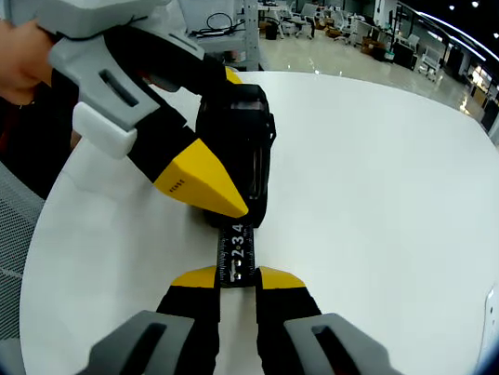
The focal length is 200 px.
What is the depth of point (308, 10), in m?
2.956
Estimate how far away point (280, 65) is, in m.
2.349
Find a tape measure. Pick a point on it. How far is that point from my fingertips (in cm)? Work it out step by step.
Where the fingertips would meet: pixel (247, 264), depth ≈ 12.5 cm
Tape measure: pixel (236, 237), depth ≈ 12.6 cm
Forward = object depth − fingertip depth = 12.6 − 12.5 = 0.1 cm
Right of the fingertips ≈ -0.8 cm
Down from the fingertips ≈ -2.0 cm
Distance = √(forward² + right² + down²) = √(0.1² + (-0.8)² + (-2.0)²) = 2.2 cm
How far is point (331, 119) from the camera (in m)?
0.231
